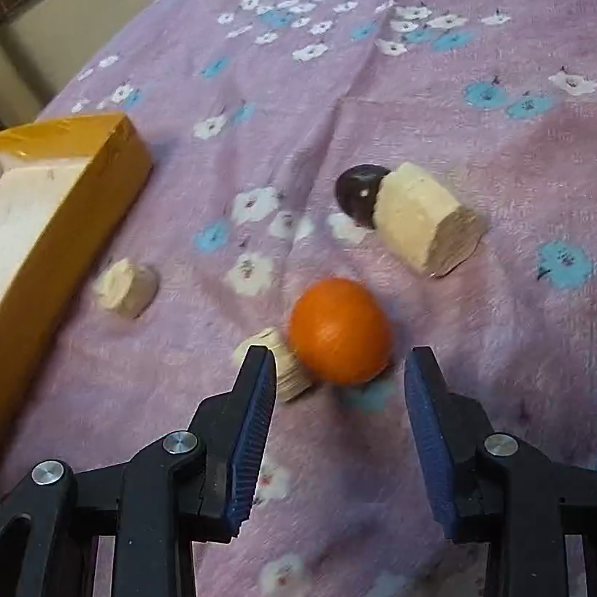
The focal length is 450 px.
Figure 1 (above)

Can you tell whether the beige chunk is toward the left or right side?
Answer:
right
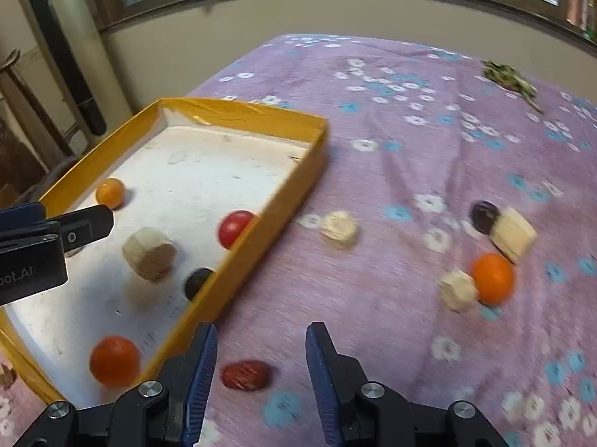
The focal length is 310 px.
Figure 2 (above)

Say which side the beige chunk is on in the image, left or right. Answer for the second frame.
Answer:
left
